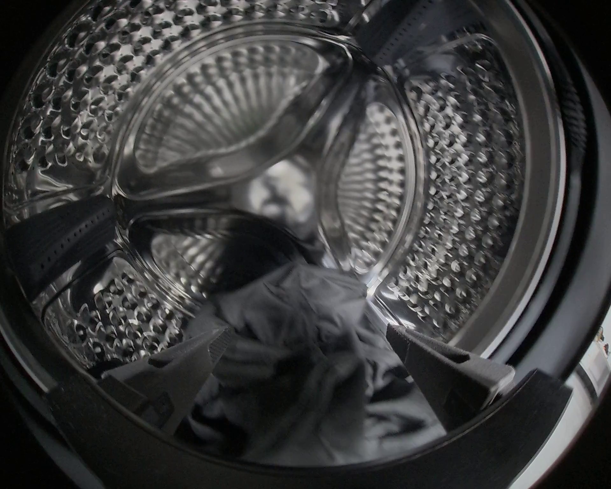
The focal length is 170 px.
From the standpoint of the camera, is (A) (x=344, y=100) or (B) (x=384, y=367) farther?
(A) (x=344, y=100)

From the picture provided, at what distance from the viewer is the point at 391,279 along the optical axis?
284 mm

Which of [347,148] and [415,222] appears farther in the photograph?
[415,222]

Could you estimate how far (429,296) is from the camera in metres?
0.208

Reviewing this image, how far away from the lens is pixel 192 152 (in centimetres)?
16.1

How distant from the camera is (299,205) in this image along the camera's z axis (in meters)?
0.201

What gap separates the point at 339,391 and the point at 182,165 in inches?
11.01

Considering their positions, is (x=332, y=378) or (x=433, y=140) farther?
(x=433, y=140)

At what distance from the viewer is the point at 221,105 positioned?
0.146 meters

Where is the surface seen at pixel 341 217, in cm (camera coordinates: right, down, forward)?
(5.2, -3.7, 23.3)

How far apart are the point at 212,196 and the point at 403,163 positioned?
307mm

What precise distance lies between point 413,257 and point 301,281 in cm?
21.5

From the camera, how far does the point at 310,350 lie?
116 mm

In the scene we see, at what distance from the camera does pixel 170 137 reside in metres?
0.151

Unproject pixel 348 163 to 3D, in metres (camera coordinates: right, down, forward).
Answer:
(0.058, -0.109, 0.207)

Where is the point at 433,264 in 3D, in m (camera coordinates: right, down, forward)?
(0.200, 0.032, 0.217)

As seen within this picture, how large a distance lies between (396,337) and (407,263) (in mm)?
227

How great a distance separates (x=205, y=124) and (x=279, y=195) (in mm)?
128

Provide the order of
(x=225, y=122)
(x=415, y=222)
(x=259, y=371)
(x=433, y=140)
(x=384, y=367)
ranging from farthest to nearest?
(x=415, y=222), (x=433, y=140), (x=225, y=122), (x=384, y=367), (x=259, y=371)

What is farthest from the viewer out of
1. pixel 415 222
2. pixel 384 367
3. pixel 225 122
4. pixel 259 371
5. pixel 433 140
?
pixel 415 222

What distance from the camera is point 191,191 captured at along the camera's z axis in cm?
17.7

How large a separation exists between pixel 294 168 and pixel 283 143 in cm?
3.2

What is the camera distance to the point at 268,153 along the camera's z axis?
168mm
